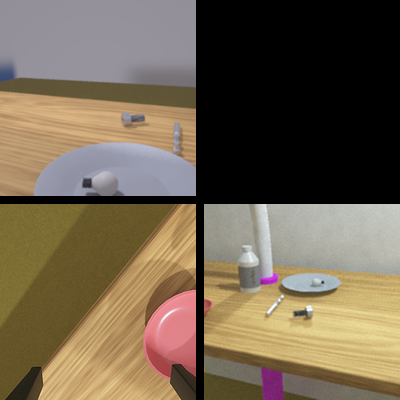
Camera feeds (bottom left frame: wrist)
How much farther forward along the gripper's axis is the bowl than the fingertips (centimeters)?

roughly 11 centimetres

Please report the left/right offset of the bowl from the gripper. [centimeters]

right 11 centimetres

